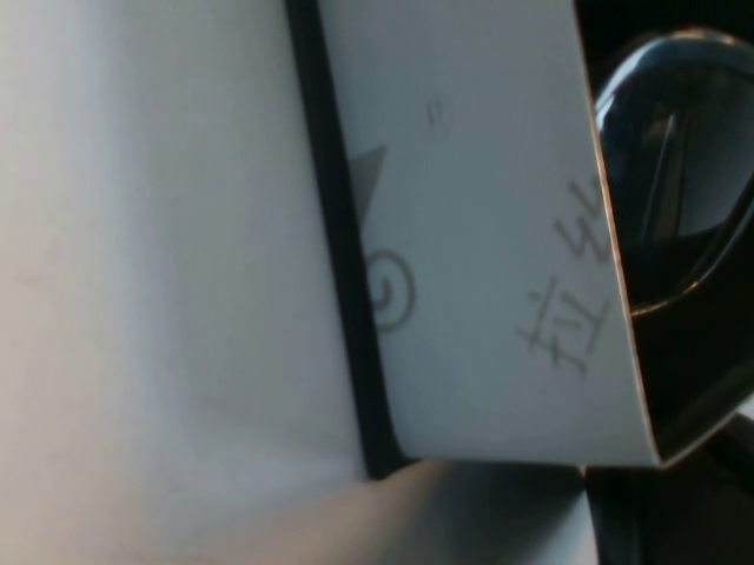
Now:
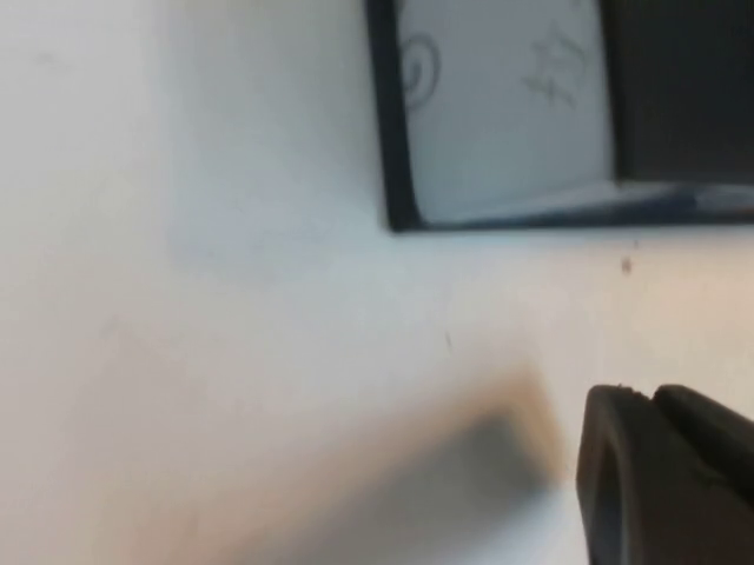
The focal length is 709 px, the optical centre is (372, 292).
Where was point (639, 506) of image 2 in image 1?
on the gripper
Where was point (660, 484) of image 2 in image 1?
on the gripper
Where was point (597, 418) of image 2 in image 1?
on the gripper
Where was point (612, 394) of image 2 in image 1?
on the gripper
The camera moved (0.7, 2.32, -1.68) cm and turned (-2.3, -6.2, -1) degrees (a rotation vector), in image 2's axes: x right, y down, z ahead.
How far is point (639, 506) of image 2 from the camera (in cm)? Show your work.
Same point in image 1: it moves with the camera, so can't triangulate
Depth by eye ≈ 7.5 cm
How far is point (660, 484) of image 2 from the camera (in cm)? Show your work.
Same point in image 1: it moves with the camera, so can't triangulate
Depth by eye ≈ 7.9 cm
